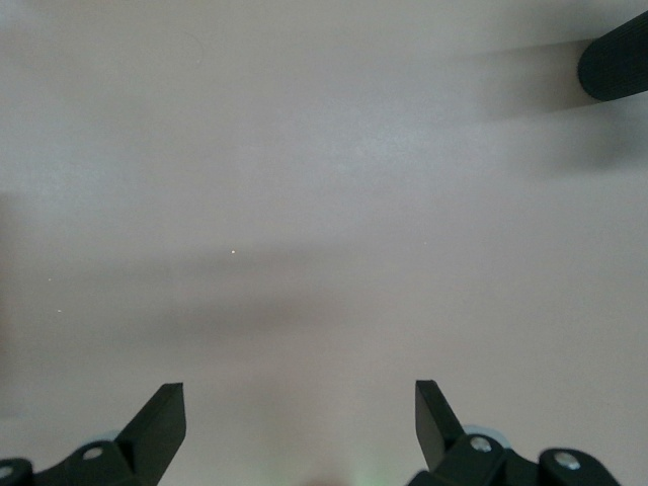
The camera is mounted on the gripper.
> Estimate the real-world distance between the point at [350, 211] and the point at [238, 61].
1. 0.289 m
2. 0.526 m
1
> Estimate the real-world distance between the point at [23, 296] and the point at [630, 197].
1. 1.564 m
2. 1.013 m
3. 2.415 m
2
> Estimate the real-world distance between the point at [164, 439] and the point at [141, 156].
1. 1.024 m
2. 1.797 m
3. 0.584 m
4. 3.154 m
3
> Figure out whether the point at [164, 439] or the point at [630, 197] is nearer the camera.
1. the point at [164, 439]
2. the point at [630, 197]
1
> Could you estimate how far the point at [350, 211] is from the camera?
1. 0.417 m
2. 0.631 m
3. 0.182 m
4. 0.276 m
2
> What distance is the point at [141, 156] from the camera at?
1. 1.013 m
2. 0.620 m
2
